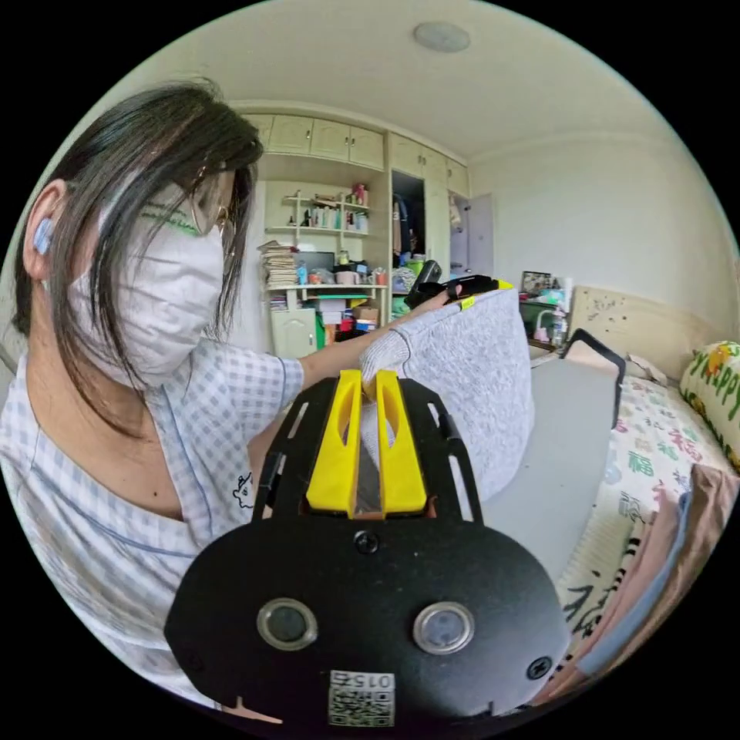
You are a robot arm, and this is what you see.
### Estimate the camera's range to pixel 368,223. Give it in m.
2.40 meters.

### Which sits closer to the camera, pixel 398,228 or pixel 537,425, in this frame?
Pixel 537,425.

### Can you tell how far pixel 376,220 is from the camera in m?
2.28 meters.

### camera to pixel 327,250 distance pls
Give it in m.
2.53 meters.

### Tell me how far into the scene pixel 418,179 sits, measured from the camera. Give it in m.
2.06 meters.

